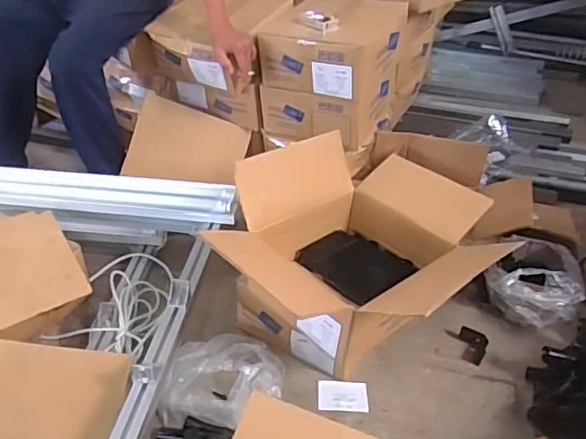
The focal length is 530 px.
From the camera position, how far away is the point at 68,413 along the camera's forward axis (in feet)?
2.87

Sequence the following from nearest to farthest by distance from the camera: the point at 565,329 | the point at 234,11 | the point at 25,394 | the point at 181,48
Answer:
the point at 25,394 < the point at 565,329 < the point at 181,48 < the point at 234,11

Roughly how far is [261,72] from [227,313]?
0.62 metres

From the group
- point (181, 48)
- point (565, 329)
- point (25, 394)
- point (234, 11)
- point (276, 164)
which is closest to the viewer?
point (25, 394)

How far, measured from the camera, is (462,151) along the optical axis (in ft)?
4.71

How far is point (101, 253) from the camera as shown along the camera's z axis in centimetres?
132.9

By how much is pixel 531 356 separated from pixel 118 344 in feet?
2.81

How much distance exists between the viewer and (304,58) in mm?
1274

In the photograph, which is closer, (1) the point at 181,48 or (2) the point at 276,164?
(2) the point at 276,164

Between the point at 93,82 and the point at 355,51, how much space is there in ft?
2.18

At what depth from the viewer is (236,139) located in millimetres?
1498

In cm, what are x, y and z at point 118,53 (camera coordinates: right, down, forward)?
(-48.1, -46.0, 146.0)

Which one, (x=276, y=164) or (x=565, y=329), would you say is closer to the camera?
(x=276, y=164)

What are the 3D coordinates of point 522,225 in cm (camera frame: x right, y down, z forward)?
(53.8, 1.5, 124.0)

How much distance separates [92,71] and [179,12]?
33.2 cm

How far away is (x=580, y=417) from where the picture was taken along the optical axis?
967 mm

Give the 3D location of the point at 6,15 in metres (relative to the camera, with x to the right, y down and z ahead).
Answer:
(-0.788, -0.561, 1.454)

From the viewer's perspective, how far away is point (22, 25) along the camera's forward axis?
1.47m

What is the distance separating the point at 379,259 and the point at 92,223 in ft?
2.31

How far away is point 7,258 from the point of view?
3.694ft

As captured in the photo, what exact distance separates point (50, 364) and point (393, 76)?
1201mm

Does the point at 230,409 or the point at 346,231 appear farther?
the point at 346,231

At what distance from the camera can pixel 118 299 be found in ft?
3.79
